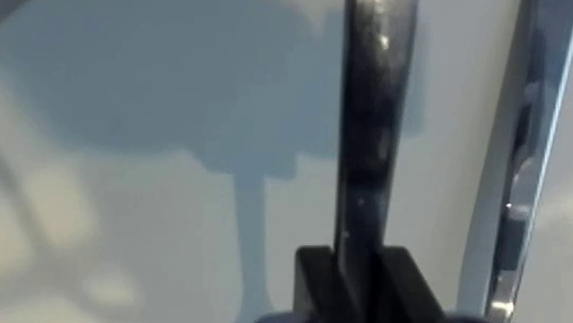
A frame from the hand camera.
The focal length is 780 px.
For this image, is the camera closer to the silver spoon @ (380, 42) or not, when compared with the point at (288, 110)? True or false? True.
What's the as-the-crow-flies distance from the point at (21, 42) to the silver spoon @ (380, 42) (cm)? 12.9cm.
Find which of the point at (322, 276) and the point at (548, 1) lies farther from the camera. The point at (548, 1).
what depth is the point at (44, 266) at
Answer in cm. 24.7cm.
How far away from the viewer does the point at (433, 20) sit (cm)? 22.5cm.
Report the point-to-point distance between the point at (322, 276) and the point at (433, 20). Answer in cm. 10.1cm.
